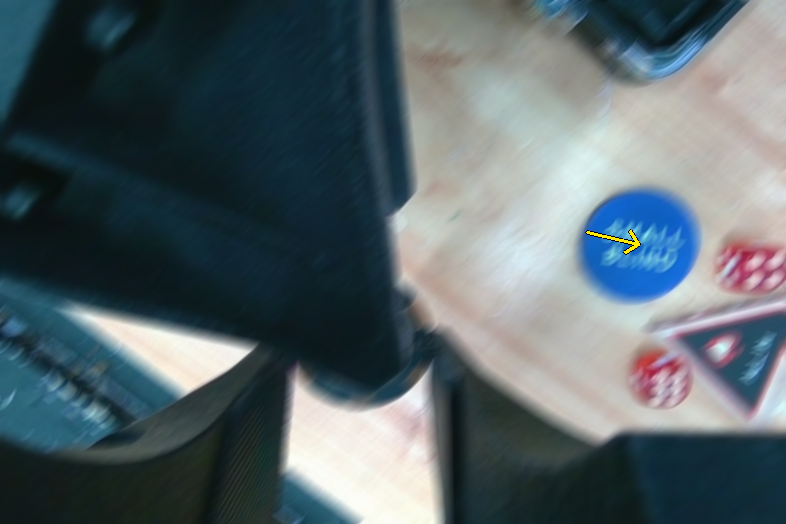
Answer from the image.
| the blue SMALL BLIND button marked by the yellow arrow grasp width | 49 millimeters |
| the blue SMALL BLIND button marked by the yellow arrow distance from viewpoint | 220 millimeters |
